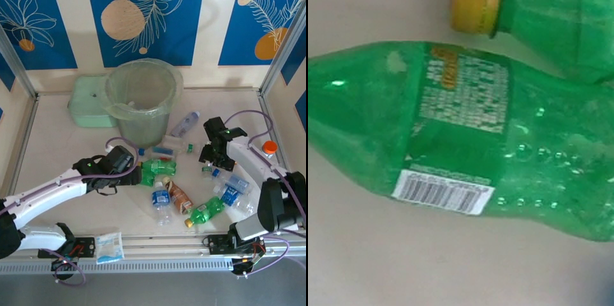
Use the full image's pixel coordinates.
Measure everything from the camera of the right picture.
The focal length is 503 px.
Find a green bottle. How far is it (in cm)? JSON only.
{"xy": [476, 138], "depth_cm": 15.7}
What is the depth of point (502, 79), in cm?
16.3
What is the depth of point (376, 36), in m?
0.211
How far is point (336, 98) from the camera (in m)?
0.160
